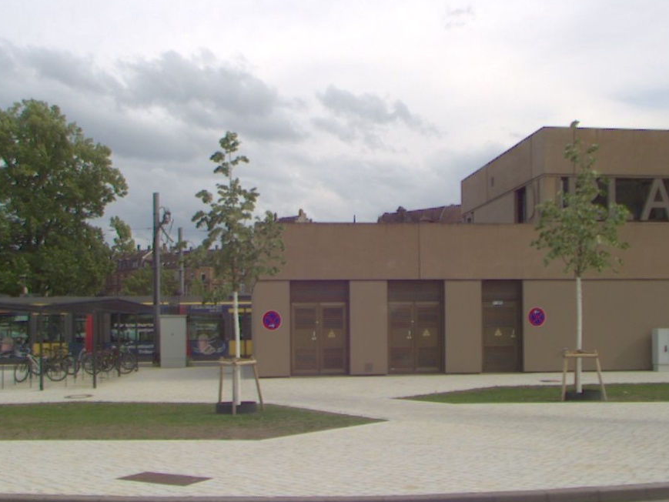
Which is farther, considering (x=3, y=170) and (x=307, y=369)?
(x=3, y=170)

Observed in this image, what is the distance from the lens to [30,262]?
2488 inches

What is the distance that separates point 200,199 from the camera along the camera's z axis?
16.1m

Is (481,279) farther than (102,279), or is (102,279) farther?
(102,279)

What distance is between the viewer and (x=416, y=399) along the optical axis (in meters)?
17.8

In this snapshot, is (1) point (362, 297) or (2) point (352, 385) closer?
(2) point (352, 385)

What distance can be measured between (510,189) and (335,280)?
7.92m

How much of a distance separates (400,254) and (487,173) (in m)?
8.13

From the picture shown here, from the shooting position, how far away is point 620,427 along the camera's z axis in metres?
11.4

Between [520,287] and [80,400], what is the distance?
1370 cm

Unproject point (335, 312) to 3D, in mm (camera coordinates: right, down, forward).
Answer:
(18, 1841, 23409)

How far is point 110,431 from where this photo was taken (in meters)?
12.2

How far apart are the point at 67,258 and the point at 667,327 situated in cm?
5068

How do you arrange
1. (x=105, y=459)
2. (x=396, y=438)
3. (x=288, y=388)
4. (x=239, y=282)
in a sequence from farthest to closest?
(x=288, y=388) > (x=239, y=282) > (x=396, y=438) > (x=105, y=459)

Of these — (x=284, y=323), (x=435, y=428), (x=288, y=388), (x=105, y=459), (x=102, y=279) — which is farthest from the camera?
(x=102, y=279)

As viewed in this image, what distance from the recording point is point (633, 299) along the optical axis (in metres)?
24.3

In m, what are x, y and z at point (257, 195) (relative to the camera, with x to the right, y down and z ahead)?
(-1.64, -1.12, 16.23)

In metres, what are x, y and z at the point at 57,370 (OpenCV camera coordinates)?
(-9.19, 3.80, 24.68)

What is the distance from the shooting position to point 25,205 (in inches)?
2457

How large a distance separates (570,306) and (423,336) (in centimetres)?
477

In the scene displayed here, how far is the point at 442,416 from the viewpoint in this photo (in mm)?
13619

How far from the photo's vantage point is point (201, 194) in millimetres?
16040

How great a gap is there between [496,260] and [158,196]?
1516 cm
